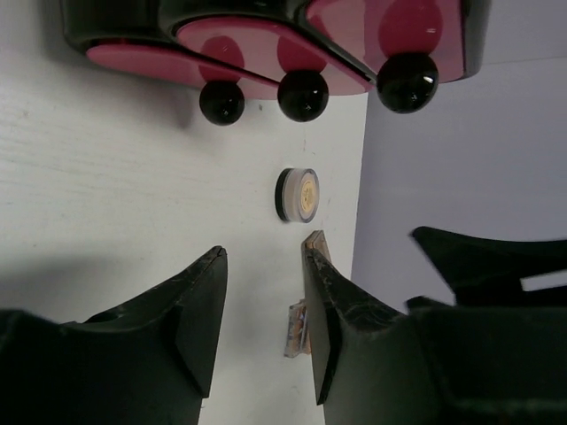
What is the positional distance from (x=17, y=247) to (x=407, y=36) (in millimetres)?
200

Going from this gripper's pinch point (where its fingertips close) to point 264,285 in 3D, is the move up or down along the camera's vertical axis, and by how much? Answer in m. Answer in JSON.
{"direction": "down", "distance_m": 0.059}

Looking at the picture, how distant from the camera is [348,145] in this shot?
597 millimetres

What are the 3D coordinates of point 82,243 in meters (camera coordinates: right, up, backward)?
(-0.107, -0.016, -0.191)

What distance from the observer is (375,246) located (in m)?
0.722

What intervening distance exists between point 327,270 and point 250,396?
32.0 centimetres

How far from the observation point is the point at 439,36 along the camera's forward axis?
0.146 metres

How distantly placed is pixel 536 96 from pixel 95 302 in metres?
0.739

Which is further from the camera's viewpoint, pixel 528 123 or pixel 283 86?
pixel 528 123

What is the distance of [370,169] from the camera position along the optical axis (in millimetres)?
733

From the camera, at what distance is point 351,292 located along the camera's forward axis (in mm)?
93

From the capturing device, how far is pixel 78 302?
7.52 inches

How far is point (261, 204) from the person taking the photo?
0.358 m

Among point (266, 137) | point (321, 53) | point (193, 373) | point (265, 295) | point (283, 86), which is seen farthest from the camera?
point (265, 295)

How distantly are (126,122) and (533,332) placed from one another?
8.66 inches

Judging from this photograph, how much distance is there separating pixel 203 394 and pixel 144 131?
170 millimetres

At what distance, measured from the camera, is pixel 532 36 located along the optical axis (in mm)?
540

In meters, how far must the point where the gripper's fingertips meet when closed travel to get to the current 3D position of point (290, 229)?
0.274

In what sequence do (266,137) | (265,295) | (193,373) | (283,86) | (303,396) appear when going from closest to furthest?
(193,373)
(283,86)
(266,137)
(265,295)
(303,396)

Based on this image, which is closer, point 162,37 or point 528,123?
point 162,37

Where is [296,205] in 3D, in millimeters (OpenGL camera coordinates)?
(21, 11, -378)

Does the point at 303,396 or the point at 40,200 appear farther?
the point at 303,396

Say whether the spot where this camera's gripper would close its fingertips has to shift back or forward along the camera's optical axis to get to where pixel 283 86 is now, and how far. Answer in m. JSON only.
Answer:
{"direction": "forward", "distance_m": 0.048}

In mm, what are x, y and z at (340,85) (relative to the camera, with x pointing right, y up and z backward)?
(42, 86, -230)

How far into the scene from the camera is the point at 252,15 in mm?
123

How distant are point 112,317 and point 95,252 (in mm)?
141

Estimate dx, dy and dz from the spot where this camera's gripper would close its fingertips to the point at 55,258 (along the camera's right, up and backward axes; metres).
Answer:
(-0.109, -0.006, -0.029)
